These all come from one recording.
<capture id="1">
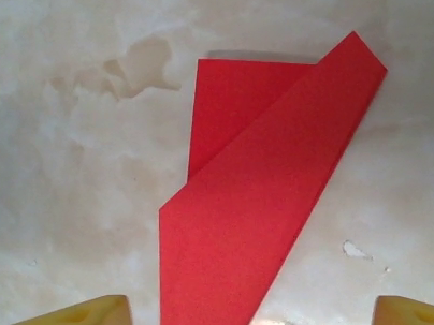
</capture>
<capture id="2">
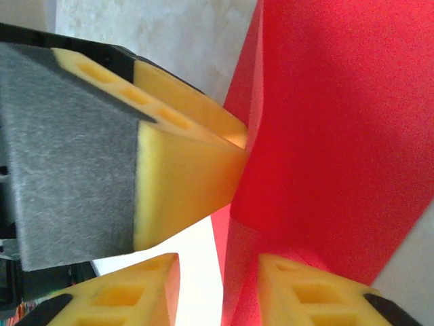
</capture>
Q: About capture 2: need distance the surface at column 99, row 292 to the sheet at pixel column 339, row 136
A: 8.8 centimetres
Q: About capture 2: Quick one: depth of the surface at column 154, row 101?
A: 7.8 centimetres
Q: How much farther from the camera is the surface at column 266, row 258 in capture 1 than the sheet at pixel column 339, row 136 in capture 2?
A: 8.3 centimetres
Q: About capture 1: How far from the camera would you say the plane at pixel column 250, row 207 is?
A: 17.7 centimetres
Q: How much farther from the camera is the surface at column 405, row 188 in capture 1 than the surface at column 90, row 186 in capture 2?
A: 9.2 centimetres
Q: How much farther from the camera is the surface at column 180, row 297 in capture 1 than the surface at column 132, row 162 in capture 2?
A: 13.2 centimetres
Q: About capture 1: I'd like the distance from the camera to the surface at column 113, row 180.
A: 21.8 centimetres
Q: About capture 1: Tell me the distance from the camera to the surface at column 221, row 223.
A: 18.2 centimetres
